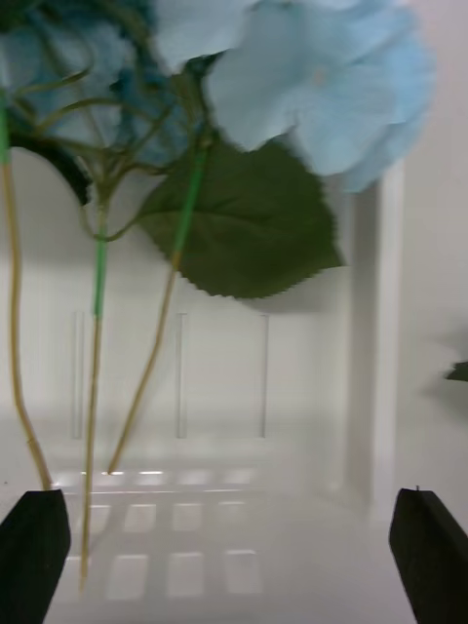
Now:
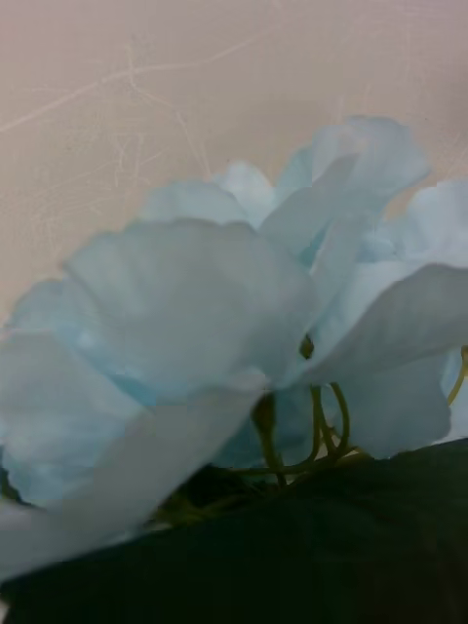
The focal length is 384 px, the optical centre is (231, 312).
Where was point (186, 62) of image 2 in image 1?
out of view
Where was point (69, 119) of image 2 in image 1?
out of view
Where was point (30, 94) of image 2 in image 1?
out of view
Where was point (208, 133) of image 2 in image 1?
out of view
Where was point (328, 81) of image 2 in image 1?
out of view
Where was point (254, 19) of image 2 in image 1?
out of view
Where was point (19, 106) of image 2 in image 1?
out of view
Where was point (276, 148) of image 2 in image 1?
out of view
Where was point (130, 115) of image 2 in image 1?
out of view
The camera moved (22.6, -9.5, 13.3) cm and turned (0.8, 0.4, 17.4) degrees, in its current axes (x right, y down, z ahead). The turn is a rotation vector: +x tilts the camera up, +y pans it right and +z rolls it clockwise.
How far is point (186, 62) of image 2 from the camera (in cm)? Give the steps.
Same point in image 1: out of view, so can't triangulate
Depth ≈ 13.5 cm
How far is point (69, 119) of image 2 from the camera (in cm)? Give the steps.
Same point in image 1: out of view, so can't triangulate
Depth ≈ 13.0 cm
